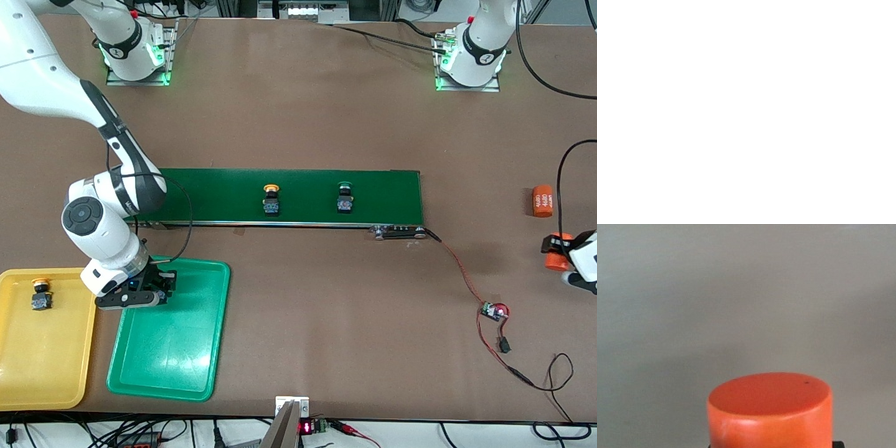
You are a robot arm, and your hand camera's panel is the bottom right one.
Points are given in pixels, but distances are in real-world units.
Straight-line distance, the point at 597,276 to the point at 821,295: 17 cm.
From the lens, the point at 647,238 is about 26 cm away.
The point at 706,245 has a depth from the camera of 25 cm.
From where the picture was taken, the point at 597,276 is about 27 cm away.
The distance separating the point at 801,262 and the point at 782,286 is roughly 2 cm.
Along the camera's viewing axis, the point at 801,262 is 25 cm out.
The distance between the lens and the point at 782,286 is 26 cm.
